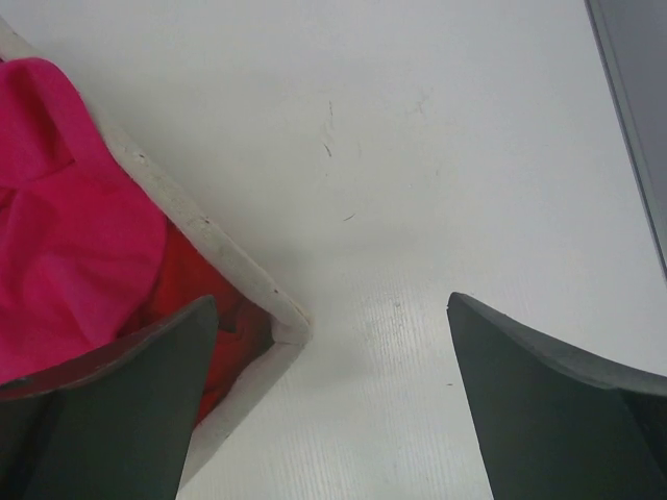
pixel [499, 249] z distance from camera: 14.9 inches
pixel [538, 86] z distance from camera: 15.9 inches
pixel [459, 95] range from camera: 15.7 inches
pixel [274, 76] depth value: 15.6 inches
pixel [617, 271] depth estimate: 14.9 inches
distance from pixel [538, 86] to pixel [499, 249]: 6.8 inches
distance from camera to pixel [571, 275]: 14.8 inches
